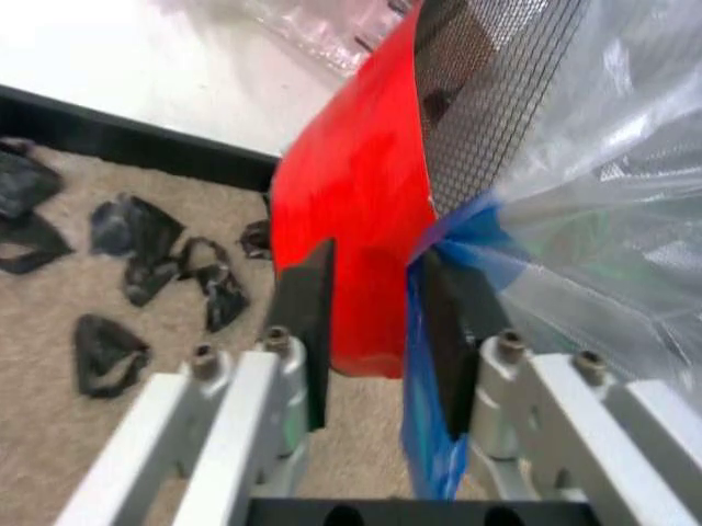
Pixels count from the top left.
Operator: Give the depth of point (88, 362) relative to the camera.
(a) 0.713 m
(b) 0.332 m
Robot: b
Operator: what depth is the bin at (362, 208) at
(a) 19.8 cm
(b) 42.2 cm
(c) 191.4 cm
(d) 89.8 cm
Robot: a
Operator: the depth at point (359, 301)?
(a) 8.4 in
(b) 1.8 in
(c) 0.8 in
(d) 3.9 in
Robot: a
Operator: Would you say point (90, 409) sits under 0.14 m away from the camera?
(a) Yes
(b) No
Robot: b
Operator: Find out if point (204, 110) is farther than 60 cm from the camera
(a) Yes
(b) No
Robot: b
